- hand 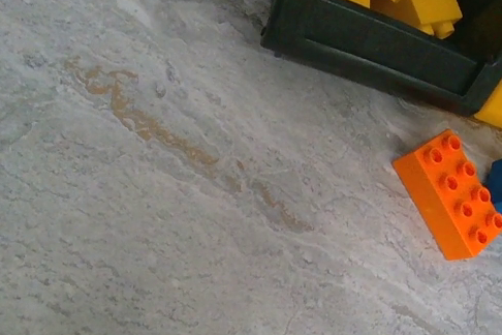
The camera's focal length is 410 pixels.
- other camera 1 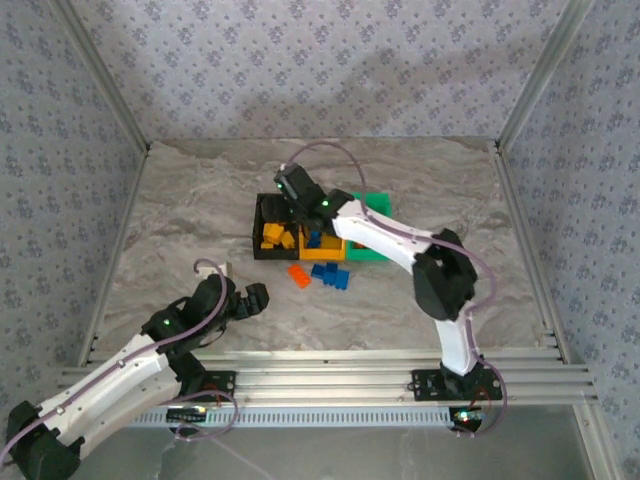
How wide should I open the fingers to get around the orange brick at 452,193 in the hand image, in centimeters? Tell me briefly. My estimate is 3.6 centimeters.
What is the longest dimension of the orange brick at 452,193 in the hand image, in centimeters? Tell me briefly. close to 6.3 centimeters
